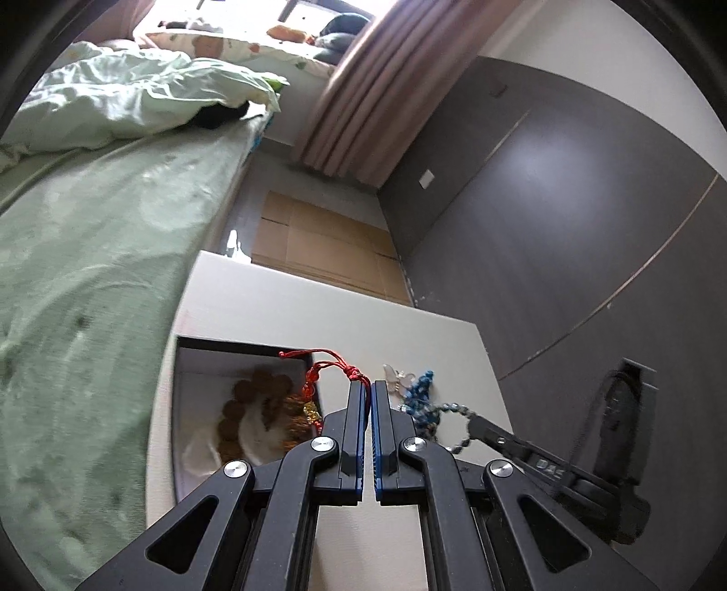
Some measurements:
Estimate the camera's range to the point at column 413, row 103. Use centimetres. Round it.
116
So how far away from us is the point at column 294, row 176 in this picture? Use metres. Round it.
1.36
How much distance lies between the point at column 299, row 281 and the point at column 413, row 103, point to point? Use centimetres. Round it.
142
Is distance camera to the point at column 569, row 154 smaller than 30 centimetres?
Nope.
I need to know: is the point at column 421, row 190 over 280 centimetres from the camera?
Nope.
